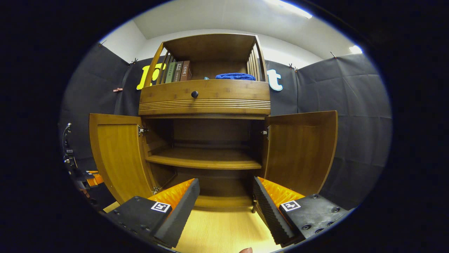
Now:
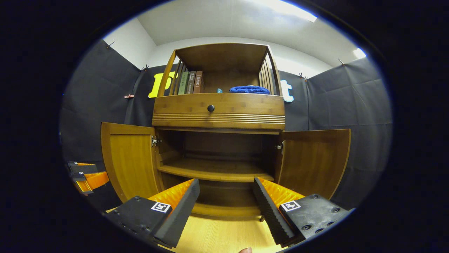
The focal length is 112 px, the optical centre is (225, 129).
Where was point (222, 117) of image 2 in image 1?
[206, 103]
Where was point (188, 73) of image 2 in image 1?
[176, 64]
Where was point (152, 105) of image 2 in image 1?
[139, 95]
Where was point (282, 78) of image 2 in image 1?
[271, 68]
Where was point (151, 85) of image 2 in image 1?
[139, 77]
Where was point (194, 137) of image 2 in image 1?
[182, 127]
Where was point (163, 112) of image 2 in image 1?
[149, 101]
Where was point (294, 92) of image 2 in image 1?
[283, 82]
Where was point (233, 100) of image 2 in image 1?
[217, 86]
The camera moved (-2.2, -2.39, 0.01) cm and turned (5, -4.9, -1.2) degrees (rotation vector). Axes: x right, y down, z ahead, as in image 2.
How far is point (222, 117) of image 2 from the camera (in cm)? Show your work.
Match in image 1: (206, 103)
Lens distortion: small
Corrected for the turn = (206, 103) rotated by (-5, 4.9, 1.2) degrees = (216, 113)
Parallax in x = 216 - 222 = -6 px, too small to triangulate
Estimated depth ~ 39.4 cm
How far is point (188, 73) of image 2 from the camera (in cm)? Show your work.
Match in image 1: (176, 64)
Lens distortion: too large to triangulate
Estimated depth ~ 62.6 cm
